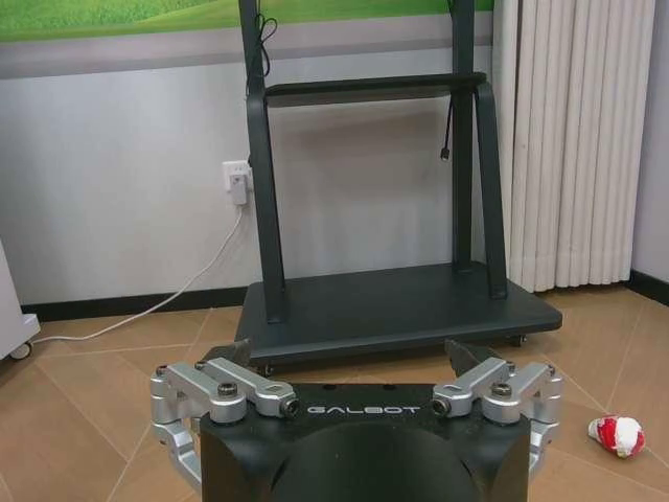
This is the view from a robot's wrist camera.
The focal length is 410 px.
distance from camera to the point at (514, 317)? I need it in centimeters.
86.7 cm.
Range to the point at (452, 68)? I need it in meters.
1.053 m.
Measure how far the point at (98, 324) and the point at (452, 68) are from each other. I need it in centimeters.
121.5 cm.
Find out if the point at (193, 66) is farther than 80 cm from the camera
Yes.
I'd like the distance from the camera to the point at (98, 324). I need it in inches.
47.0 in.
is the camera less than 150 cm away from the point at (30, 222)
Yes.
